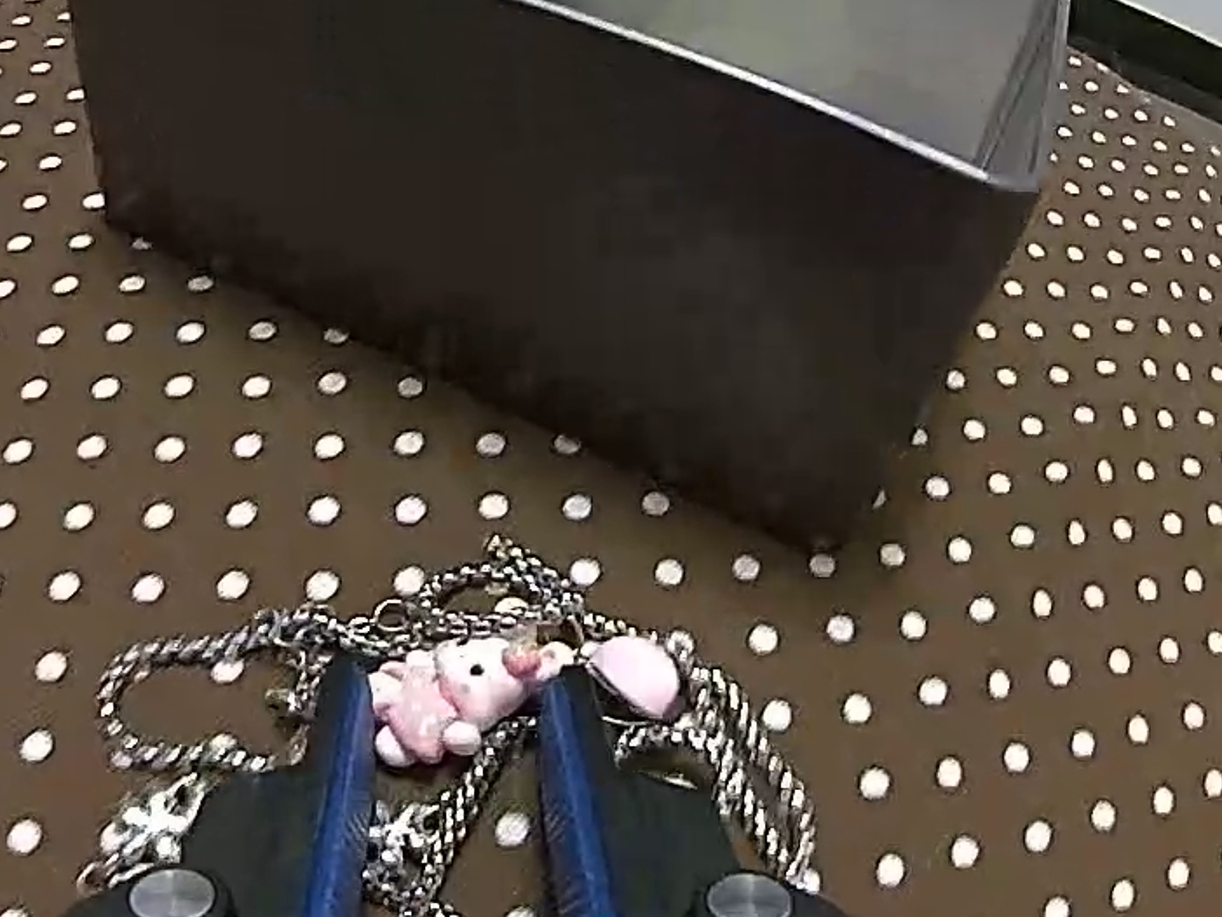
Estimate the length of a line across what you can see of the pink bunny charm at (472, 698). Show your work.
True size ~ 1.3 cm
Opposite edges: (463, 641), (480, 748)
Apparent size = sqrt((480 - 463)**2 + (748 - 641)**2) = 108 px
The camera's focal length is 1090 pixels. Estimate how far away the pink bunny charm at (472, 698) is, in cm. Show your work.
Depth = focal length * true size / apparent size = 1090 * 1.3 / 108 = 13.1 cm
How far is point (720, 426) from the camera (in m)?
0.14
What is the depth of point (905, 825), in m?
0.12
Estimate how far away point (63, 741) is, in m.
0.12
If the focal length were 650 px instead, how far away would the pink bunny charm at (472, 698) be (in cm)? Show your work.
Depth = focal length * true size / apparent size = 650 * 1.3 / 108 = 7.8 cm
